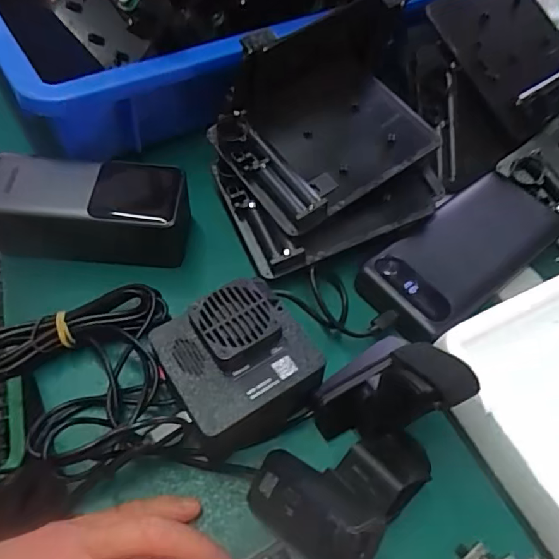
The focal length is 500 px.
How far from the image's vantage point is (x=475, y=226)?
365 mm

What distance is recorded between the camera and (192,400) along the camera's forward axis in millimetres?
256

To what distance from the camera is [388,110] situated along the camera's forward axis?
371 mm

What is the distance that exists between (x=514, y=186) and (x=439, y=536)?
0.261 meters

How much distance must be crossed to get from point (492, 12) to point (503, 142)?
0.118 m

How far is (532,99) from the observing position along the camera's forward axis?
399mm

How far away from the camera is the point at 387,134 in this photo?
356mm

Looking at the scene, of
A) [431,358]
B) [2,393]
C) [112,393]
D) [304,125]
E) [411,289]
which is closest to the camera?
[431,358]

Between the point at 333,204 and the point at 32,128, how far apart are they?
0.265 meters

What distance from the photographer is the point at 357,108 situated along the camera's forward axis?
36.9cm

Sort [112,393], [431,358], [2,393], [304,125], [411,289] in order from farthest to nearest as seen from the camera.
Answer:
[2,393] → [304,125] → [411,289] → [112,393] → [431,358]

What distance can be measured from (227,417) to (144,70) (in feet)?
0.766

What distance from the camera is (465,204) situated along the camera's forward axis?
1.234 ft

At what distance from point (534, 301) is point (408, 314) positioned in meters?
0.077

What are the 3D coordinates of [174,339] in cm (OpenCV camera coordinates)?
(-5.8, 3.3, 27.5)

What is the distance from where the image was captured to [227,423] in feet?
0.815

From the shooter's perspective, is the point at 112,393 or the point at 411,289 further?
the point at 411,289

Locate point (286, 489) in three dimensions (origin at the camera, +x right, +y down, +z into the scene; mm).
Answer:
(3, 102, 244)

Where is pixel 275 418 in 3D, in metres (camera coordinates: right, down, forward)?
(-0.002, 0.079, 0.288)

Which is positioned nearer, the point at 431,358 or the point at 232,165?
the point at 431,358

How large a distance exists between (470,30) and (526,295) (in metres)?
0.241

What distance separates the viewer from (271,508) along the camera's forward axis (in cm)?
24.9
